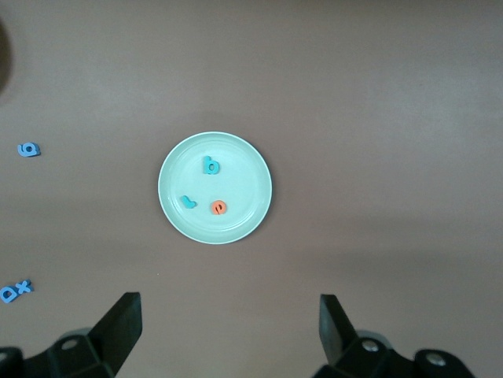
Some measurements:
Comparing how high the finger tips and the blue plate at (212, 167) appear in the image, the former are lower.
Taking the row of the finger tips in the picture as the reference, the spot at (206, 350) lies below it.
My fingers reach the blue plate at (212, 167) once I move 58 millimeters left, 56 millimeters up and 388 millimeters forward.
